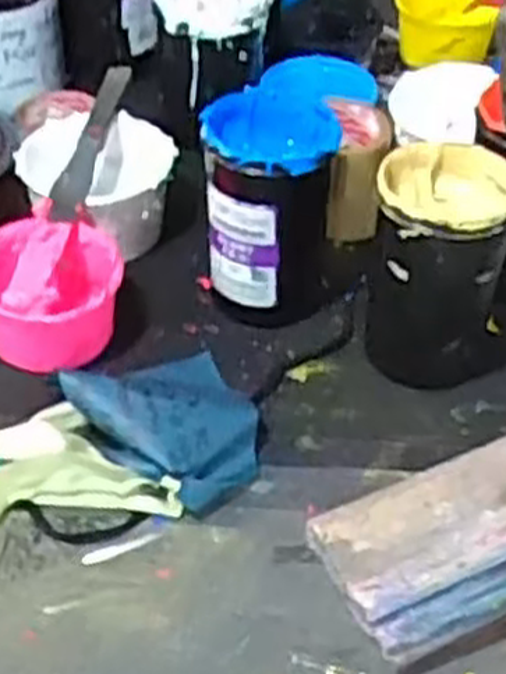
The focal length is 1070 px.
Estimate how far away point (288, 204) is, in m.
0.79
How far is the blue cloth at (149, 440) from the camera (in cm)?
76.2
